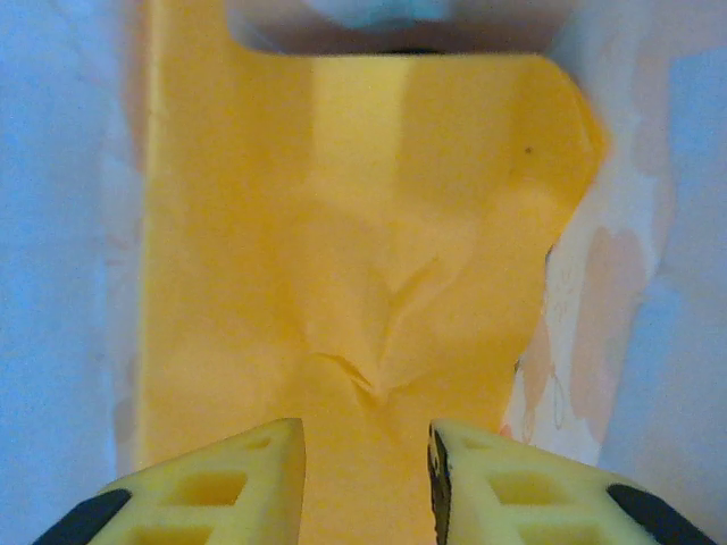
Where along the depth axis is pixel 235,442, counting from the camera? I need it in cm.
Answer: It's 7.9 cm away.
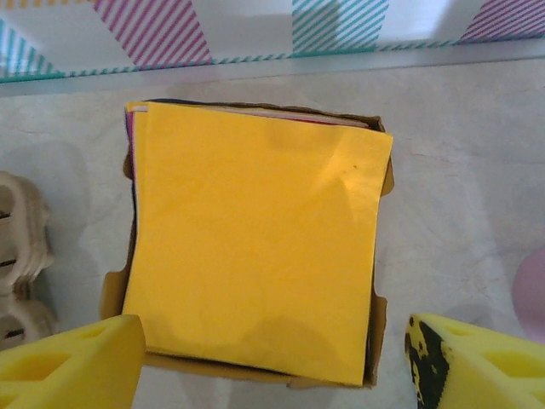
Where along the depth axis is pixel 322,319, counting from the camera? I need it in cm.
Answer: It's 25.7 cm away.
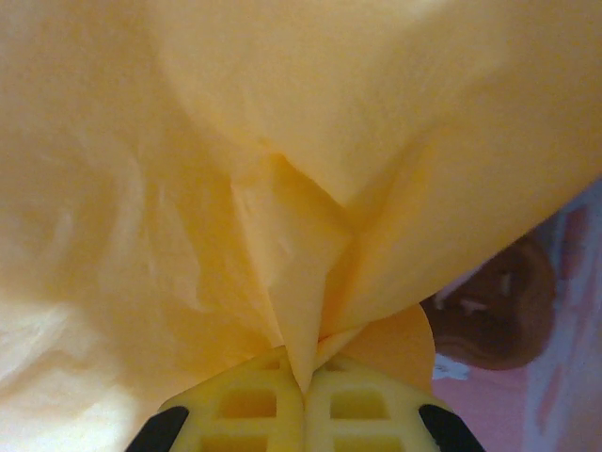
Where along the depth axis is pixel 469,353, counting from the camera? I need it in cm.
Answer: It's 28.4 cm away.
